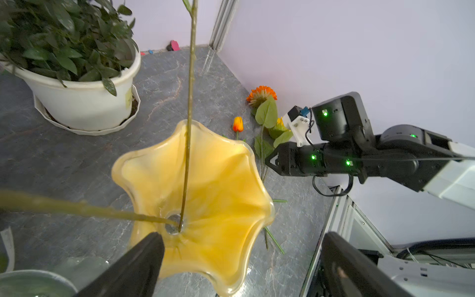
Operator: Suppose I flip the picture like a mirror. Where does the yellow vase at <149, 181> land relative to the leafy potted plant at <68, 46>: left or right?
Options: right | left
Robot: left
Operator: Which direction should the yellow vase at <149, 181> be nudged, left or right, to bring it sideways toward the leafy potted plant at <68, 46> in the picture?
Options: right | left
Robot: left
Operator: With a dark bar growing down from the image's top, would the leafy potted plant at <68, 46> stay uncovered longer than the yellow vase at <149, 181>?
Options: yes | no
Robot: no
